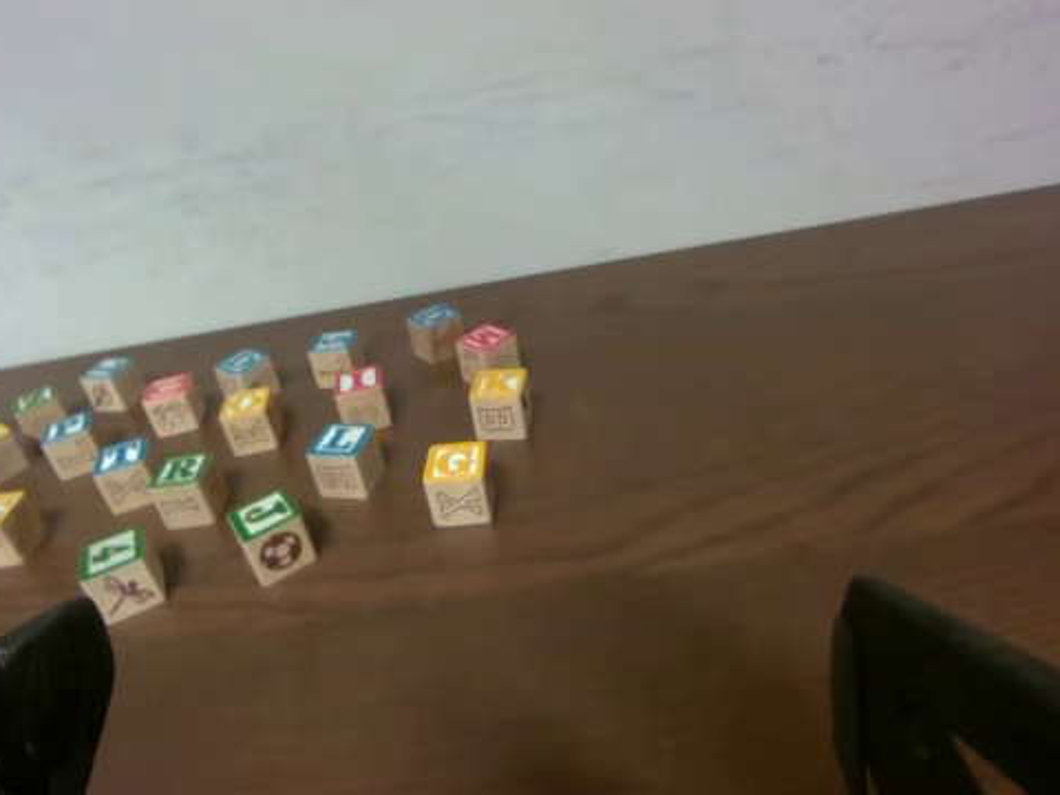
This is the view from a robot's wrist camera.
| the cube at (270, 528) width estimate | 3 centimeters |
| the cube at (270, 528) distance from lens | 34 centimeters |
